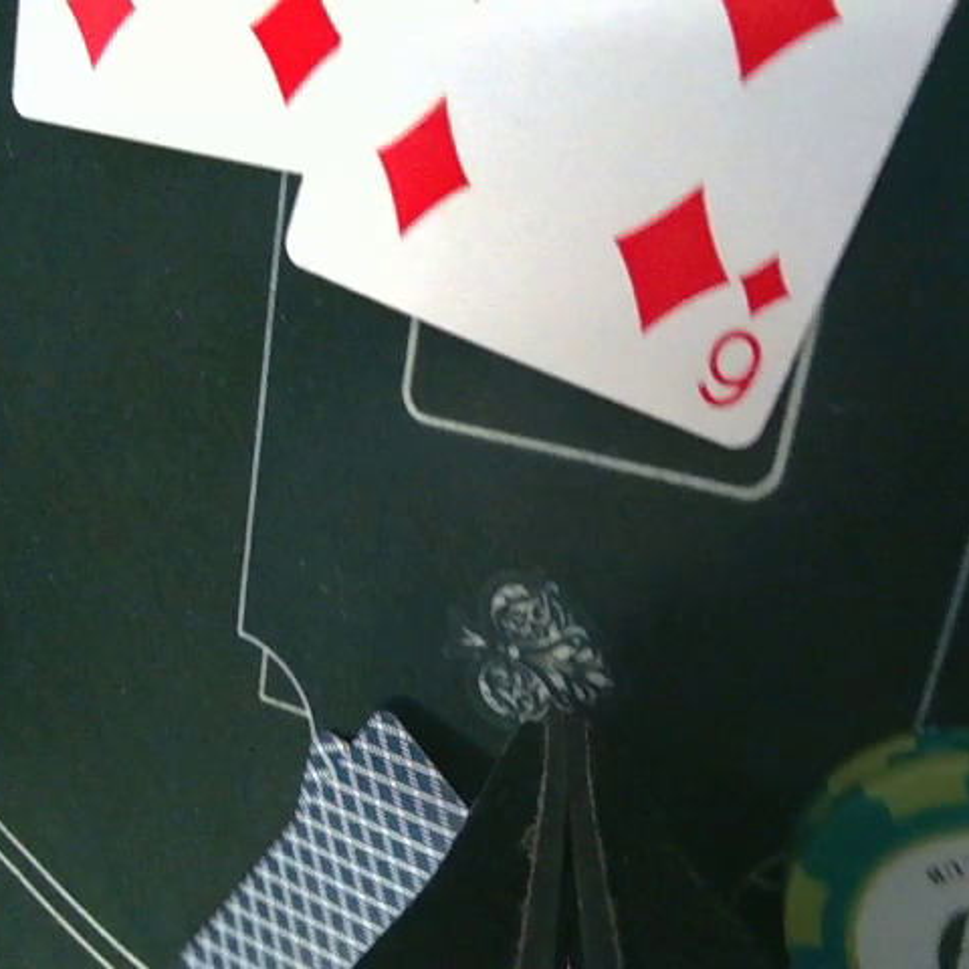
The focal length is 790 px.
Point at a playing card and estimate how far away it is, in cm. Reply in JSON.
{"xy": [622, 196], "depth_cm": 8.3}
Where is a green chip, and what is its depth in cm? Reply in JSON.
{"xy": [963, 858], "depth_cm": 7.4}
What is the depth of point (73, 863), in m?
0.130
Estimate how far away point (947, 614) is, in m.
0.081
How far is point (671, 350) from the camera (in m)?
0.084
